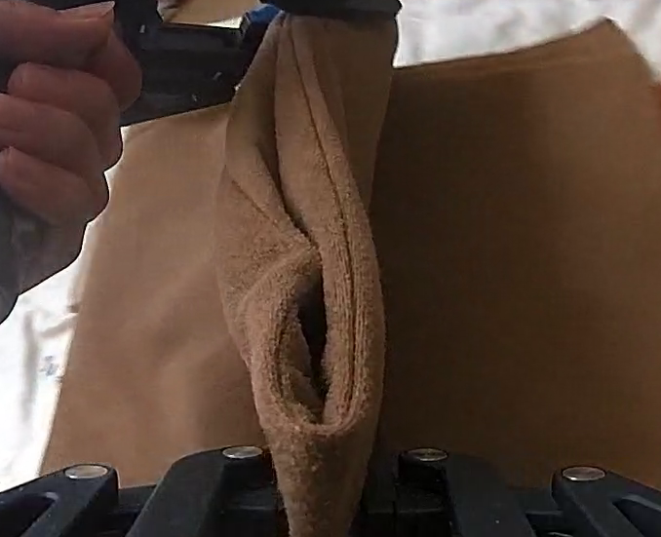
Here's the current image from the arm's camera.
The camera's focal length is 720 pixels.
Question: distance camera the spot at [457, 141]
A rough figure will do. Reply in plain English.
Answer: 342 mm or so.

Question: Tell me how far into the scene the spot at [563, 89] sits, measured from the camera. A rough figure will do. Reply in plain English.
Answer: Maybe 336 mm.

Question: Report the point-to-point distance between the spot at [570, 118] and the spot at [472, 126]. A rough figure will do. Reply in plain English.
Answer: Roughly 49 mm in a straight line.

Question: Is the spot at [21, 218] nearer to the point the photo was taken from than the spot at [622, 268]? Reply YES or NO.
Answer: YES

